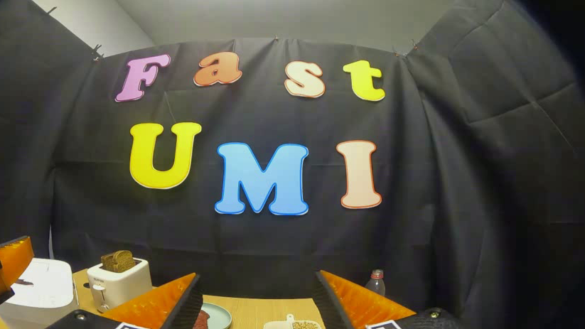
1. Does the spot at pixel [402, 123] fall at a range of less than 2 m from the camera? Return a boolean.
True
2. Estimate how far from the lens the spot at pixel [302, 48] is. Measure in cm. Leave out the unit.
112.0
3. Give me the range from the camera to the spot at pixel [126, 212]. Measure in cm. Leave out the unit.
72.5
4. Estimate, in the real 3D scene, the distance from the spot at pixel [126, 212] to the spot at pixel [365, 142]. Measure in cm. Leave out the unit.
106.5
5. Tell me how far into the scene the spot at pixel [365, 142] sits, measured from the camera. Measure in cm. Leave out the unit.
96.5
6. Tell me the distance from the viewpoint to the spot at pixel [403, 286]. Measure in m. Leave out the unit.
0.734
